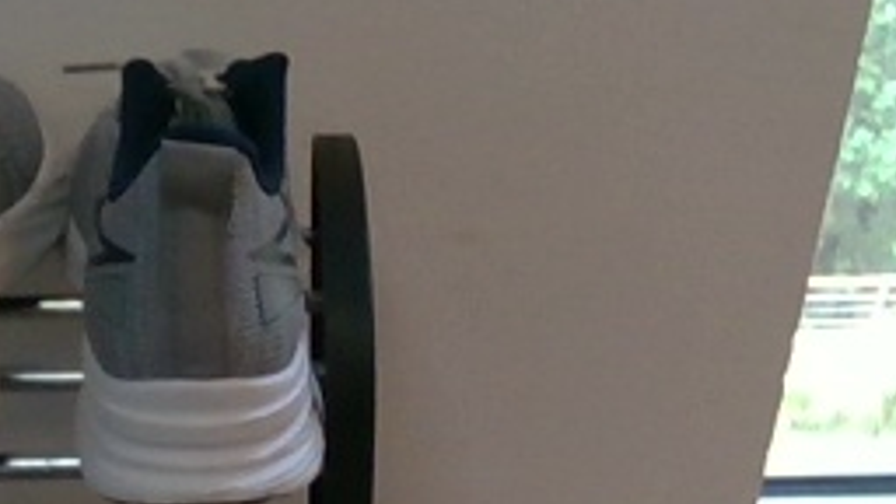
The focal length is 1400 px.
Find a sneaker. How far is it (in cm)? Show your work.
Pixel: (201, 404)
Endpoints: (86, 285), (299, 276)
Apparent span = √((299 - 86)² + (285 - 276)²) = 213 px
True span ≈ 6.6 cm
Depth = focal length · true span / apparent span = 1400 · 6.6 / 213 = 43.4 cm
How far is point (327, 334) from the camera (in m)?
0.440
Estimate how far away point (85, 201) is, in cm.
46.4
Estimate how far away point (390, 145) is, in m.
0.581
